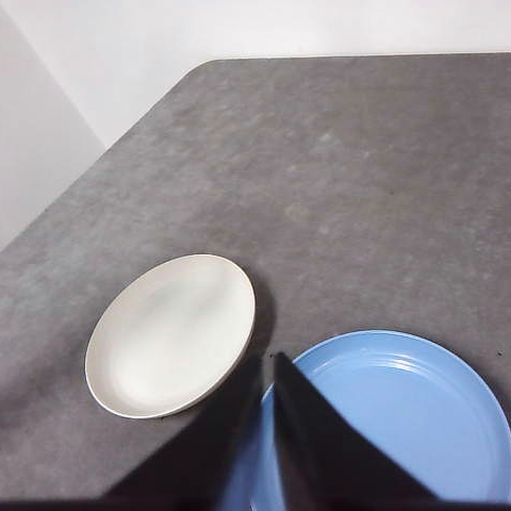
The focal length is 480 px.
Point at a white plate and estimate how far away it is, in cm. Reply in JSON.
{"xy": [174, 333], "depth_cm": 53.6}
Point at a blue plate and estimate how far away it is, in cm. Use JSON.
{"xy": [407, 416], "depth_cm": 38.8}
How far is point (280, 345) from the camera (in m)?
0.48
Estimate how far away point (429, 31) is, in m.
0.71
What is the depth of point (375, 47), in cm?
77.8
